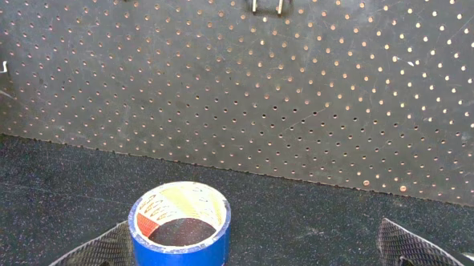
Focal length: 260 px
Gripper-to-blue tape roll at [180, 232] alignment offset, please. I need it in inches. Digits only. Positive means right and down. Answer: (-3, 6)
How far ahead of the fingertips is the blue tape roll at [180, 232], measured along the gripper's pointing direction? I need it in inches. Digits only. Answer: 5
